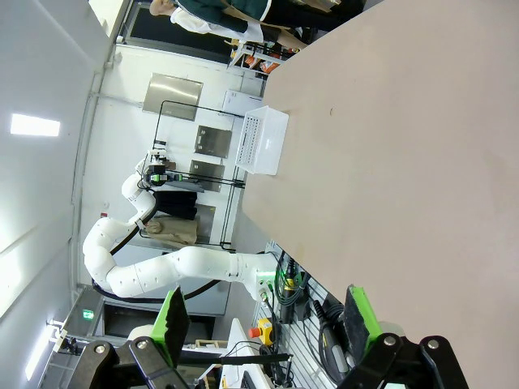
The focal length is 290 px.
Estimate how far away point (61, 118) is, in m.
2.469
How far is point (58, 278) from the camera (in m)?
3.081
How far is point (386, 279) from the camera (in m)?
0.401
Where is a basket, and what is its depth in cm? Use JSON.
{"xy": [262, 139], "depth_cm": 84.0}
